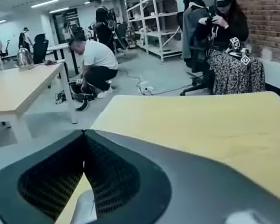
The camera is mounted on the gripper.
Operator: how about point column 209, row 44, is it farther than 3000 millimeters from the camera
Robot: no
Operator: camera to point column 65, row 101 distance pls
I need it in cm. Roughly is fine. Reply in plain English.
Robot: The camera is separated from point column 65, row 101 by 207 centimeters.
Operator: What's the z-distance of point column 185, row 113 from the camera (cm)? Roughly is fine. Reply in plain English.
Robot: Seen from the camera, point column 185, row 113 lies at a depth of 48 centimeters.
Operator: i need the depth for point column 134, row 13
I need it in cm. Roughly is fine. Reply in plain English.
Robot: In this image, the depth of point column 134, row 13 is roughly 452 centimeters.
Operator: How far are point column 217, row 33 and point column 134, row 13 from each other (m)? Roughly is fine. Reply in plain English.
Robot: Point column 217, row 33 and point column 134, row 13 are 4.11 meters apart.
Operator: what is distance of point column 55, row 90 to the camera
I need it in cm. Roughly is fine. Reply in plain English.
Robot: The distance between the lens and point column 55, row 90 is 249 centimeters.
